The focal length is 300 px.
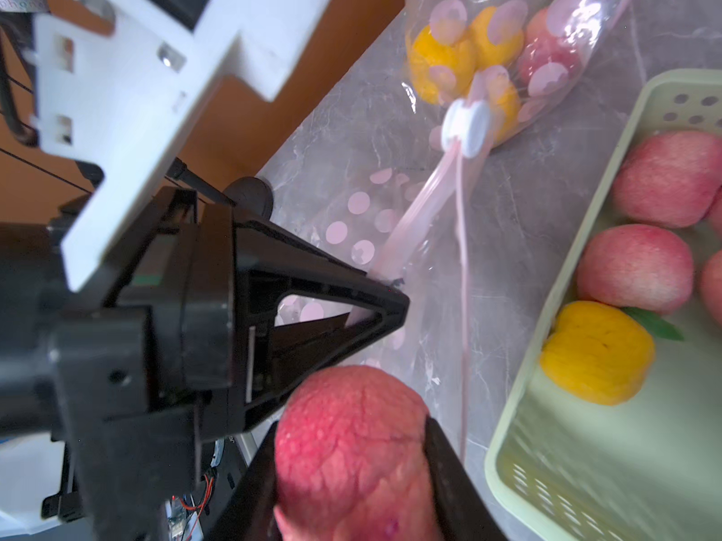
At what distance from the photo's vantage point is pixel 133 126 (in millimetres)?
69

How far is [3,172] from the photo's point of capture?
0.346m

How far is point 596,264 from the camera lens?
21.8cm

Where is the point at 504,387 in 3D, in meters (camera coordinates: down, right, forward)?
(0.094, 0.124, 0.265)

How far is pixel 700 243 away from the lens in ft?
0.771

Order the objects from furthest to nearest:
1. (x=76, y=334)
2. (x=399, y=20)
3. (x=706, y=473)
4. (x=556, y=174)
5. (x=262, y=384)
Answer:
1. (x=399, y=20)
2. (x=556, y=174)
3. (x=706, y=473)
4. (x=262, y=384)
5. (x=76, y=334)

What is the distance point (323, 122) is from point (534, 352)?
0.408m

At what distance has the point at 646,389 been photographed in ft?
0.744

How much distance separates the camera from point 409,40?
235 mm

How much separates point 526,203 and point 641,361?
0.158 m

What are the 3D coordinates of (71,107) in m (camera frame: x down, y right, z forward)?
(-0.037, -0.071, 0.073)

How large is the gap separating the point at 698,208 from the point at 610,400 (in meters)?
0.142

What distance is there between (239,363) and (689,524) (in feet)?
0.981

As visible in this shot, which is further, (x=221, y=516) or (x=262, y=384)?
(x=262, y=384)

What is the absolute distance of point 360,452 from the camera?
0.203ft

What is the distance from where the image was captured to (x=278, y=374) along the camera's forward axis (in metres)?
0.115

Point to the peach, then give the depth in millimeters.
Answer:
(346,422), 65 millimeters

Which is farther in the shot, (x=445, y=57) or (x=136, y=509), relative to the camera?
(x=445, y=57)
